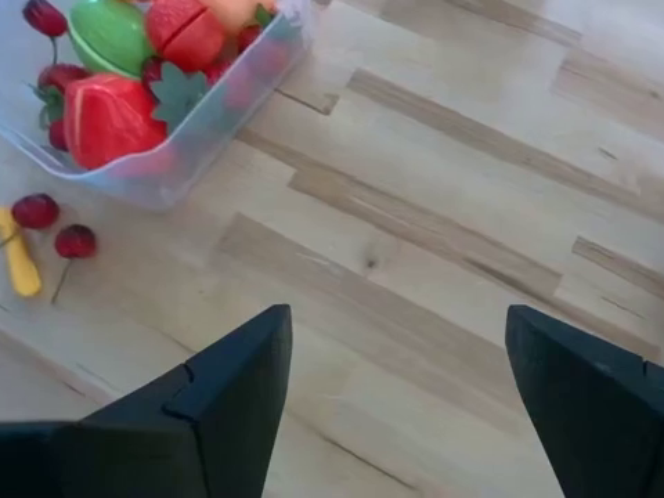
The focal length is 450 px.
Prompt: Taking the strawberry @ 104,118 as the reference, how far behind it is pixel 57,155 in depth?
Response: 5.8 centimeters.

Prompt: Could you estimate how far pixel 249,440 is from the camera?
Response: 7.8 centimeters.

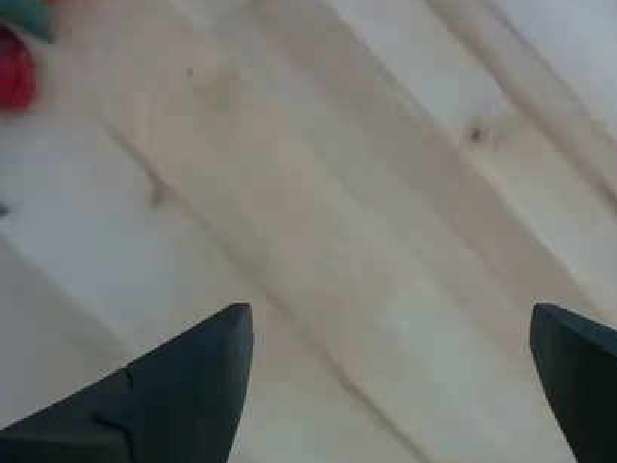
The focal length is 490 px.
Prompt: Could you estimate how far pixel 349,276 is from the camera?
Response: 17.8 centimeters.

